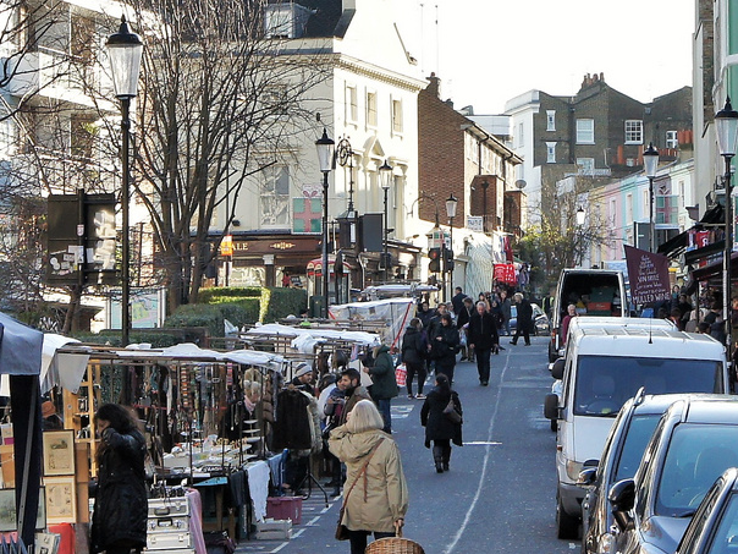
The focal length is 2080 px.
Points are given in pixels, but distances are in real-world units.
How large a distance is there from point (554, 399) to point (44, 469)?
459 inches

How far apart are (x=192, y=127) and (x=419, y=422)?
9177mm

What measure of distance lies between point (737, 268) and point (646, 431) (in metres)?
36.6

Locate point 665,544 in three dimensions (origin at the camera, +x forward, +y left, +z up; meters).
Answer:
(11.66, -1.67, -1.51)

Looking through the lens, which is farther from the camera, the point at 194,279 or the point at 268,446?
the point at 194,279

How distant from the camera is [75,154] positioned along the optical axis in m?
48.5

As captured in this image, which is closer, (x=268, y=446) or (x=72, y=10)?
(x=268, y=446)

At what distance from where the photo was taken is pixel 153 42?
46.2 m

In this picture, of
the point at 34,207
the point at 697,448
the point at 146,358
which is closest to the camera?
the point at 697,448

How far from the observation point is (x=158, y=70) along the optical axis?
4682cm

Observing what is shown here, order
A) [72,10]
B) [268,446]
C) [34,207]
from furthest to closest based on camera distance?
1. [72,10]
2. [34,207]
3. [268,446]

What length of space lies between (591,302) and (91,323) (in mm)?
19885

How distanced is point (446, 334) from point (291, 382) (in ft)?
34.9

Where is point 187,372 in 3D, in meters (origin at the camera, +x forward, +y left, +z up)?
(32.78, 2.81, -1.49)

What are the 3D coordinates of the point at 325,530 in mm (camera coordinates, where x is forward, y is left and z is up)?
(27287, 561, -3300)

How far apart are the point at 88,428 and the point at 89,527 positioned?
213 centimetres

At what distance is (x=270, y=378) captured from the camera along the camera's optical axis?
37.7 meters

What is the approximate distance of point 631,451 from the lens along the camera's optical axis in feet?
55.5

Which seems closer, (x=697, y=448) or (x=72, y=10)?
(x=697, y=448)

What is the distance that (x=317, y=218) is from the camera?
78.2m

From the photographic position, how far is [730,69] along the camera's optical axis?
67355mm

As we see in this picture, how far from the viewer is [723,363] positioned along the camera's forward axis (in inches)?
969

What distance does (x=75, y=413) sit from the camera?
1961 cm
